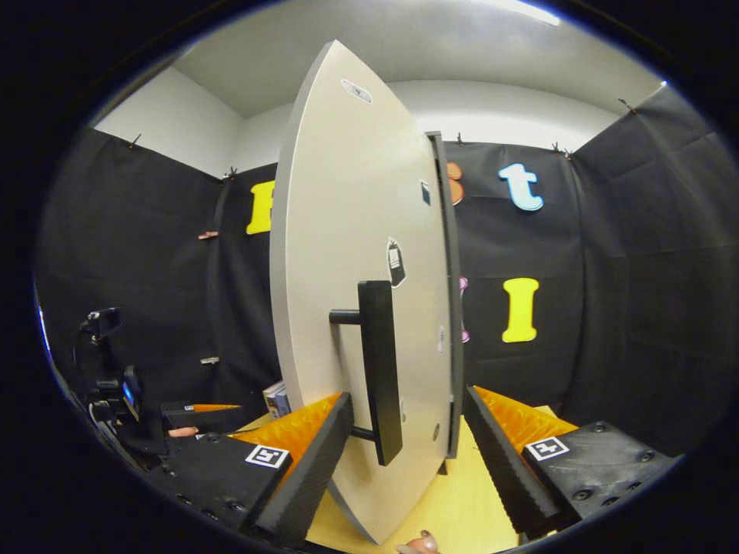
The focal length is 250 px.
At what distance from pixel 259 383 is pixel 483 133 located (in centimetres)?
187.6

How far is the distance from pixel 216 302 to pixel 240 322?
18.5 cm

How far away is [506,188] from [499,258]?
376mm

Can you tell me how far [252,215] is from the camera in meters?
1.099

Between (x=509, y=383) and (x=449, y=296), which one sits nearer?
(x=449, y=296)

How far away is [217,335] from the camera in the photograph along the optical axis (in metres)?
1.068

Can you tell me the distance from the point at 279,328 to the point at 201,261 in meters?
1.247

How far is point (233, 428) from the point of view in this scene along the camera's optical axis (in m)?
0.894

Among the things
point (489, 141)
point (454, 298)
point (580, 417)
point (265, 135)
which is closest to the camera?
point (454, 298)

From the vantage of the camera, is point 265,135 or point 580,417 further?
point 265,135

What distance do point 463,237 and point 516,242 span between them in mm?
247

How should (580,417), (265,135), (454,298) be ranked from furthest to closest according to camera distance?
(265,135) → (580,417) → (454,298)

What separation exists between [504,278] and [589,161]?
2.752ft

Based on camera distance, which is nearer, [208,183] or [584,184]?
[584,184]

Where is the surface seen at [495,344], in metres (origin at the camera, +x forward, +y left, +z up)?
(0.929, -0.535, -0.331)

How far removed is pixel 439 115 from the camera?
45.07 inches

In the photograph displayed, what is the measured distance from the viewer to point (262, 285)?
3.431 feet

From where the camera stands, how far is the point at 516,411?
0.091 m

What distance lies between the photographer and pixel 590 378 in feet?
2.296

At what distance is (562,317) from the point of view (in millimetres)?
854

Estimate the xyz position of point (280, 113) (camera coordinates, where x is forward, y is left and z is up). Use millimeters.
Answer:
(1469, 760, 1462)

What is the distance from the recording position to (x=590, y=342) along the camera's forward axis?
0.746m

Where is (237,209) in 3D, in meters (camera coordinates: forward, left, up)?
(1.124, 0.700, 0.396)
